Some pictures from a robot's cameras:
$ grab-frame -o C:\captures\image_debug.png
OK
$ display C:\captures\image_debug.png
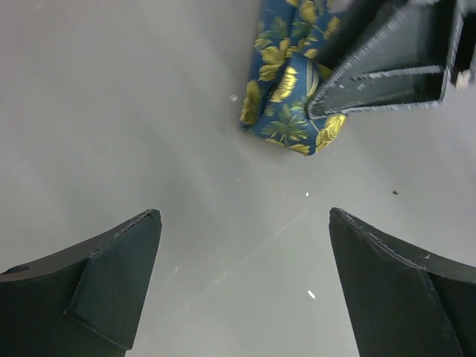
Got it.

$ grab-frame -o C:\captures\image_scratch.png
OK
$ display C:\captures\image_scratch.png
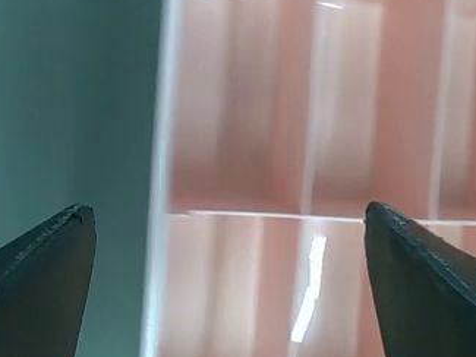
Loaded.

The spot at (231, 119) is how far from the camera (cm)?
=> about 30.0 centimetres
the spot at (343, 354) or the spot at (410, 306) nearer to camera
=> the spot at (410, 306)
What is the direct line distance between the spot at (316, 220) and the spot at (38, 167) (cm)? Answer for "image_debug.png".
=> about 22.6 centimetres
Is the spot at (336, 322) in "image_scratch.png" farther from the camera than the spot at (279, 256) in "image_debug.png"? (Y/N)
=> Y
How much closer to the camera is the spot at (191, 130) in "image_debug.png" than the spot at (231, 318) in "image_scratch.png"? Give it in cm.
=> 7.4 centimetres
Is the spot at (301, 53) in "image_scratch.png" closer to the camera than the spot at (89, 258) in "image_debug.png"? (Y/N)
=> N
